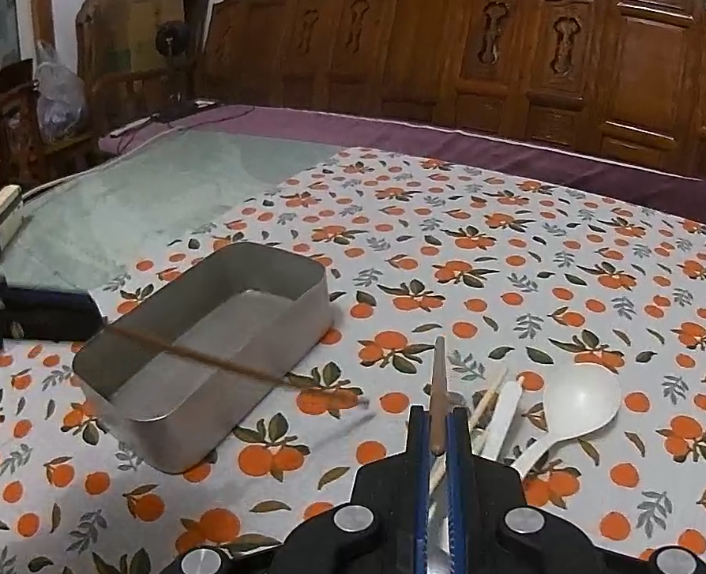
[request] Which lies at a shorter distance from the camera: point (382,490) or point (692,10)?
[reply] Point (382,490).
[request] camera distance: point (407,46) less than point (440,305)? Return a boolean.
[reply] False
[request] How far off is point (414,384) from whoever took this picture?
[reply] 35.9 cm.
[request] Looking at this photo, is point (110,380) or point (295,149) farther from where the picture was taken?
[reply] Point (295,149).
